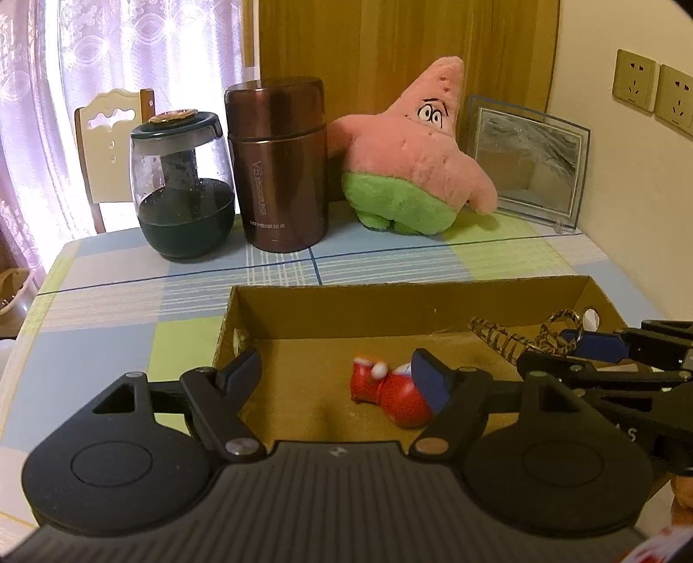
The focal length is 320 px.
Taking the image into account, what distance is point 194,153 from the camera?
30.8 cm

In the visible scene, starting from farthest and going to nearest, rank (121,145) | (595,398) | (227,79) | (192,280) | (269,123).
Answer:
(227,79), (121,145), (192,280), (269,123), (595,398)

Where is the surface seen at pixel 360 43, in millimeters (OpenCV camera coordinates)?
(29, -297, 336)

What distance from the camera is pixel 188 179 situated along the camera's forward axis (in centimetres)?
32.4

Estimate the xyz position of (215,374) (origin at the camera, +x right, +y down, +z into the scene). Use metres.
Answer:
(-0.043, 0.035, 0.105)

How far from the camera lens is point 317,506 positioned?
0.044 meters

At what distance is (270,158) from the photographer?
31.2 centimetres

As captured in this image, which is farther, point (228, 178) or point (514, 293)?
point (228, 178)

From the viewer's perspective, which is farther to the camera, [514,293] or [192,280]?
[192,280]

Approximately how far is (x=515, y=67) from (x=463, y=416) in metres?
0.558

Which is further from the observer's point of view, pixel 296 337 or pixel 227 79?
pixel 227 79

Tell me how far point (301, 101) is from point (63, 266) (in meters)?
0.393

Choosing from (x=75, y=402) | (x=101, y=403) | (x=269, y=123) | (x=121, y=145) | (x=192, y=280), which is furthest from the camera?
(x=121, y=145)

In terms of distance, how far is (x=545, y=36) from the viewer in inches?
13.84

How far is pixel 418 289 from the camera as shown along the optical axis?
9.66 inches

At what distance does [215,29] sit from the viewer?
84.4cm

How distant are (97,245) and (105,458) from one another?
0.455 meters

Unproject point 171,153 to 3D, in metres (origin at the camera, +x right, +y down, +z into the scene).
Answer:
(-0.174, -0.127, 0.290)

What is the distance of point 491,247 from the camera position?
1.283ft

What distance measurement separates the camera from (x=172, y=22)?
30.94 inches

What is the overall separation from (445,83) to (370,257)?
24.6 centimetres

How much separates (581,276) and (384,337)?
0.668 feet

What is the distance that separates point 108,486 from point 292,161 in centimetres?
32.4
